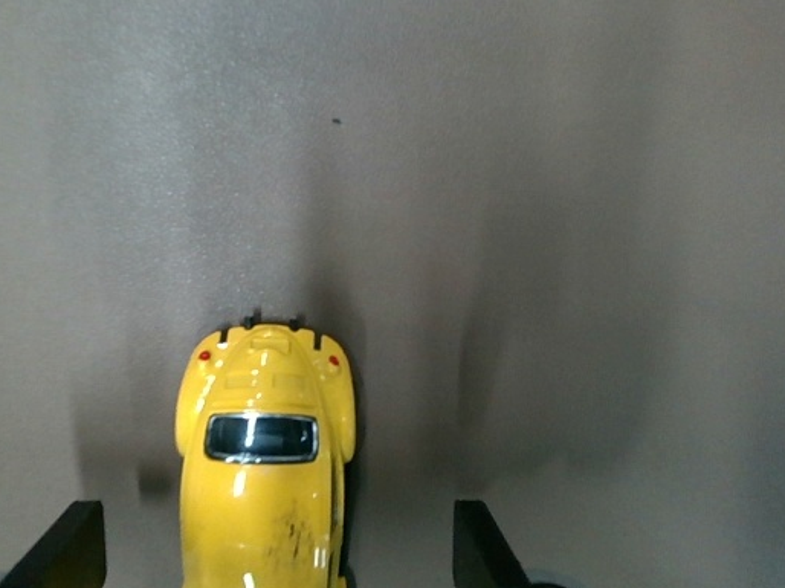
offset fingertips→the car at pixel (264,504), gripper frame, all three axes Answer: 1 mm left, 16 mm up and 30 mm back in the hand's frame.
